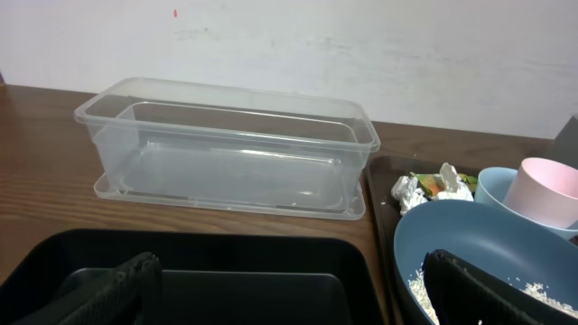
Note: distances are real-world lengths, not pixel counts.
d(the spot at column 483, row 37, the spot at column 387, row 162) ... 31.5 cm.
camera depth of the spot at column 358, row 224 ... 35.3 cm.
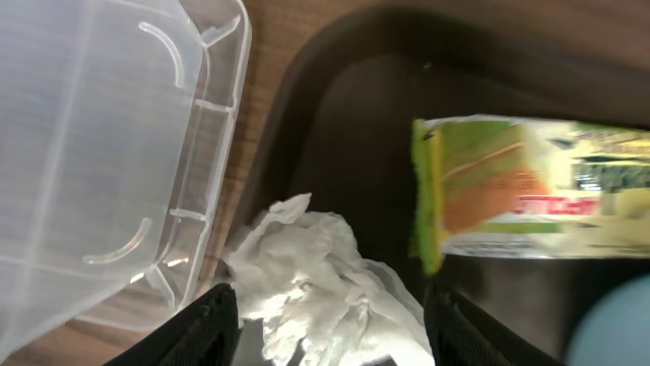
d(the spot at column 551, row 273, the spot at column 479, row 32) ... 10.6 cm.
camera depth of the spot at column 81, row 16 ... 14.0 cm.
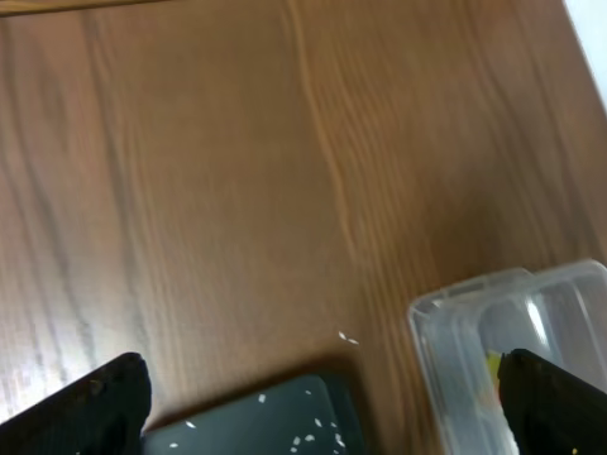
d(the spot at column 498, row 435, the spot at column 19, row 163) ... 46.2 cm.
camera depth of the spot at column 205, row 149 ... 38.8 cm.
